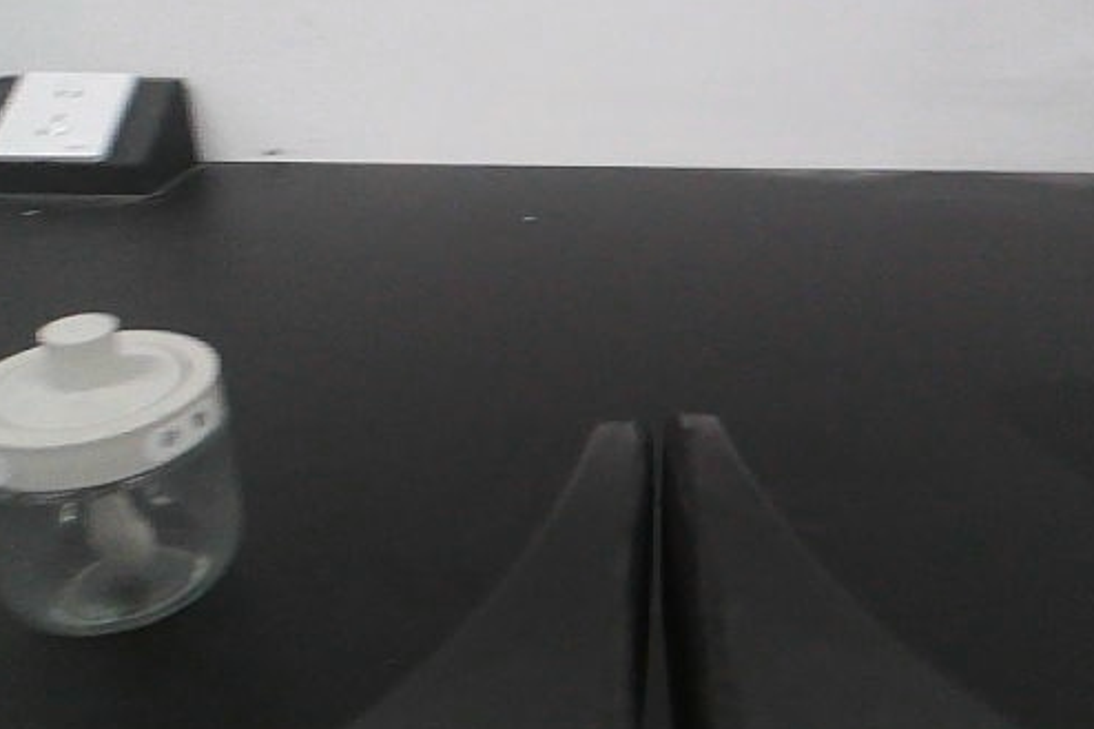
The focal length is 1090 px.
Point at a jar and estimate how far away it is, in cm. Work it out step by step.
Position in the image: (96, 459)
Endpoints: (66, 317), (137, 626)
Apparent size = √((137 - 66)² + (626 - 317)²) = 317 px
True size ≈ 10.6 cm
Depth = focal length × true size / apparent size = 1090 × 10.6 / 317 = 36.4 cm
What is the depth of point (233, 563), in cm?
41.2
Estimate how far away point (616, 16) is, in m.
0.840
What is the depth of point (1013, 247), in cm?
72.4
